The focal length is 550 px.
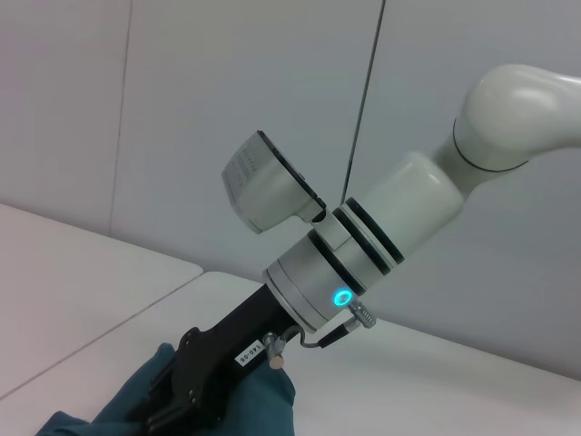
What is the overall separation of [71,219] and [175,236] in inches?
7.95

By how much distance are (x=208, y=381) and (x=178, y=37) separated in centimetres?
59.4

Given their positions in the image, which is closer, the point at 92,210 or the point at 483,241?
the point at 483,241

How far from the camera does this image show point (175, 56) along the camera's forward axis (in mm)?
865

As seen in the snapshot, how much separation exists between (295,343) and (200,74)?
43.9 centimetres

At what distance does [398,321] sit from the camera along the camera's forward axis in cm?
83.8

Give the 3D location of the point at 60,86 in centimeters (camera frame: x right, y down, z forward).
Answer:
(-37.5, -22.6, 93.4)

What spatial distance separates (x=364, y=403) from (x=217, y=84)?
51.8 centimetres

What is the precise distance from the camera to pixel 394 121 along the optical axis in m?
0.788

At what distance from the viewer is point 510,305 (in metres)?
0.789

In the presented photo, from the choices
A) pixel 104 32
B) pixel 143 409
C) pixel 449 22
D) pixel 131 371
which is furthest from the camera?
pixel 104 32

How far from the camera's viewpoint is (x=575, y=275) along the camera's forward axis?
2.482 ft

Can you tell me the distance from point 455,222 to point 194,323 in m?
0.390

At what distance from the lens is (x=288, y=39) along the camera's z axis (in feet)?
2.654

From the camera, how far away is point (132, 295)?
74.8 centimetres

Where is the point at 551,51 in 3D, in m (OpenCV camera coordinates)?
(0.340, -0.218, 0.712)

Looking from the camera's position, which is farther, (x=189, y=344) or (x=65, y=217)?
(x=65, y=217)

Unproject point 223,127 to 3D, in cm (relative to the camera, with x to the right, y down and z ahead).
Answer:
(-9.5, -14.8, 86.6)

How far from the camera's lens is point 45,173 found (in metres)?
0.978

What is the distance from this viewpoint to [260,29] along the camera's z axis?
0.818 m

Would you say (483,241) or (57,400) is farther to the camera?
(483,241)

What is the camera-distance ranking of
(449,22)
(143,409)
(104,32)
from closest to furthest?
1. (143,409)
2. (449,22)
3. (104,32)

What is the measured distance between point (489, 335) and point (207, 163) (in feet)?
1.638
